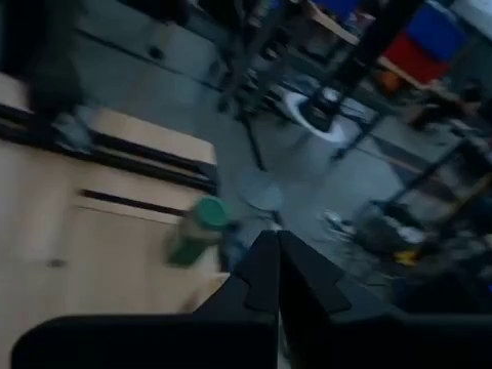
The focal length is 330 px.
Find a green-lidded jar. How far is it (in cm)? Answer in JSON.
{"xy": [204, 223], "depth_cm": 38.2}
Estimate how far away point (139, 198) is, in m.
0.678
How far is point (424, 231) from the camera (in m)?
2.522
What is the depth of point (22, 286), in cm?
46.6
